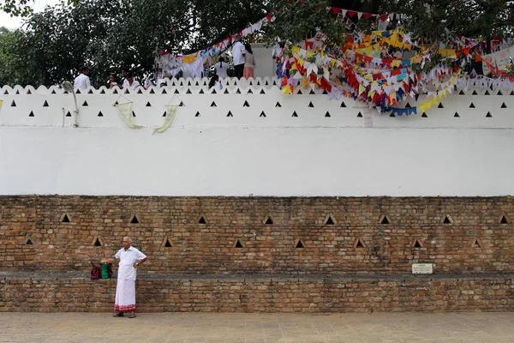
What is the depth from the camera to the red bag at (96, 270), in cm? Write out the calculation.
Edges: (93, 261), (93, 279)
Physical size across the line of sight ≈ 25.4 cm
Size in pixels = 279 - 261 = 18 px
Focal length ≈ 530 px
Depth = focal length × physical size / size in pixels = 530 × 25.4 / 18 = 747.9 cm
